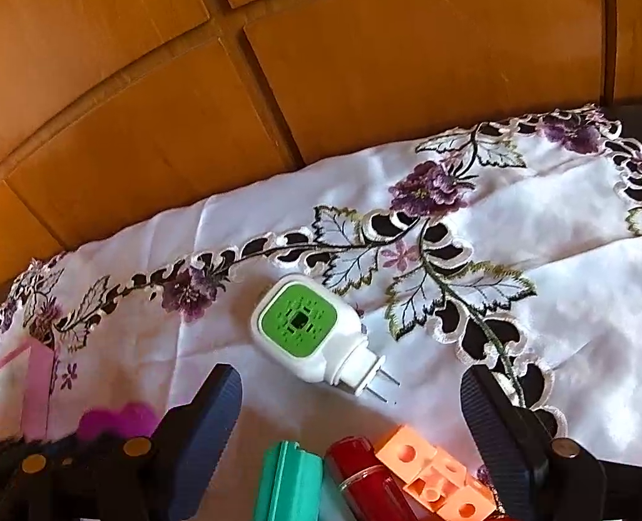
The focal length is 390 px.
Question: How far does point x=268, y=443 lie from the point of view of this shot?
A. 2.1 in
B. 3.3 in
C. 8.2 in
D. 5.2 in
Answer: C

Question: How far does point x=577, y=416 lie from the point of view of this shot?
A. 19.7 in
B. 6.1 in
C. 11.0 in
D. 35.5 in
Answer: B

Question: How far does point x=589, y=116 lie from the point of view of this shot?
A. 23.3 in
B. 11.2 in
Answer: B

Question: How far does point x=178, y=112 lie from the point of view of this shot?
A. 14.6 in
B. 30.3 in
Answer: A

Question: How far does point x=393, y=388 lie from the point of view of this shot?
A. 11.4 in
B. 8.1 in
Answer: B

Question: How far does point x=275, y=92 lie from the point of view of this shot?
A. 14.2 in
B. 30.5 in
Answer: A

